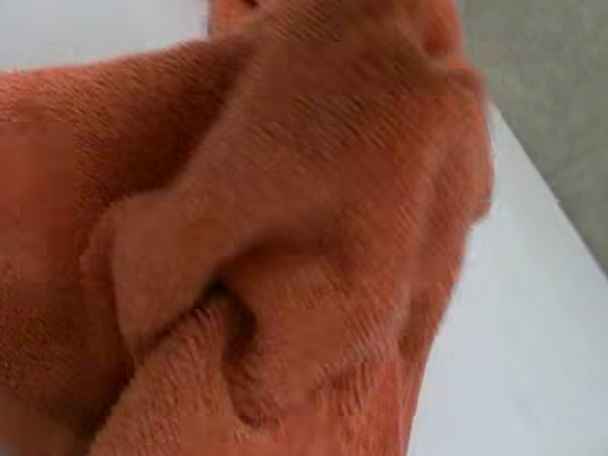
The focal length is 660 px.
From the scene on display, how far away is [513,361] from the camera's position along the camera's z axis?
1.371 feet

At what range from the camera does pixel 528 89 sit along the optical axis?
2.463ft

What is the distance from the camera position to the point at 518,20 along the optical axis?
2.489 ft

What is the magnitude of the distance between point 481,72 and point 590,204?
0.202 metres

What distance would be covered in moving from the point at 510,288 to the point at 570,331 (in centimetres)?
8.0

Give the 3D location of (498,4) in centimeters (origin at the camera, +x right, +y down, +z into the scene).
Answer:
(23.3, -26.9, 77.6)

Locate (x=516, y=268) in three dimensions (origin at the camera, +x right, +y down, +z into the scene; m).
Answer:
(0.163, 0.030, 0.514)

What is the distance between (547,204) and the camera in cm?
68.8

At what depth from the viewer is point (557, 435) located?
0.404m

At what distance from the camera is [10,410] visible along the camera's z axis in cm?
17.6

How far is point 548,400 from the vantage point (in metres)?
0.423

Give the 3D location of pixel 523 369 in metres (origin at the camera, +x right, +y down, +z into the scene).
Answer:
(0.136, 0.087, 0.420)

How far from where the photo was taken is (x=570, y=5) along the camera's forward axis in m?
0.721

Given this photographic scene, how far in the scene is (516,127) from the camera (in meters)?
0.760
